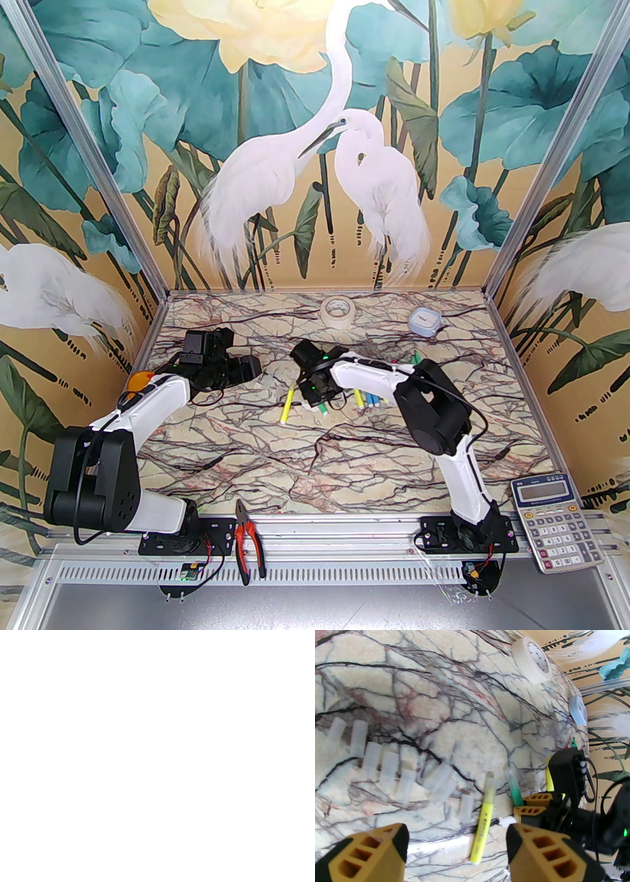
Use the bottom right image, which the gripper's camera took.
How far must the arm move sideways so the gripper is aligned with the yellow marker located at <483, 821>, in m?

0.043 metres to the right

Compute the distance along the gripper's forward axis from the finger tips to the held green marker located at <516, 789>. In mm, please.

about 124 millimetres

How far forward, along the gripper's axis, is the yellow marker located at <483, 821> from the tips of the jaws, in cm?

about 7.7 centimetres

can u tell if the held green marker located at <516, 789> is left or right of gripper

right

